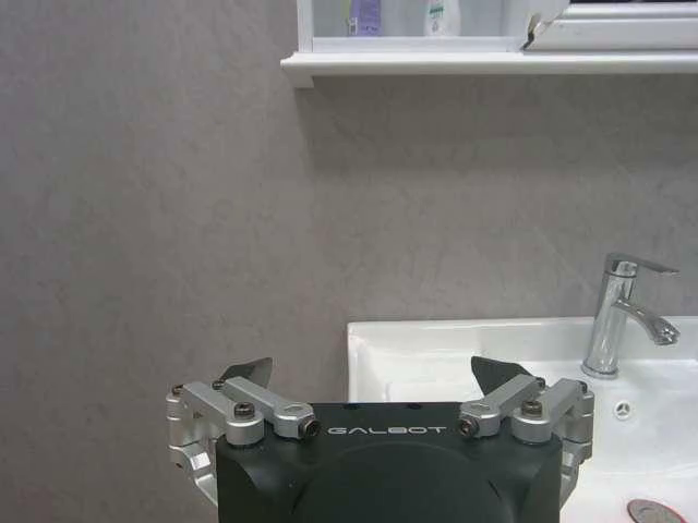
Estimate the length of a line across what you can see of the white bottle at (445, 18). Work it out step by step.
Actual size ~ 4.4 cm
Edges: (425, 18), (460, 18)
Size in pixels = 460 - 425 = 35 px
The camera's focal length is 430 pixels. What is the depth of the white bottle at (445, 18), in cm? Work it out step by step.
Distance = focal length * actual size / size in pixels = 430 * 4.4 / 35 = 54.1 cm
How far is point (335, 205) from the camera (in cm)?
67.1
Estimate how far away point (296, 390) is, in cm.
74.5
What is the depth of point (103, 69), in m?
0.62
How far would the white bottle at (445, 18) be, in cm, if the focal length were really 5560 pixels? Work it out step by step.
Distance = focal length * actual size / size in pixels = 5560 * 4.4 / 35 = 699.0 cm
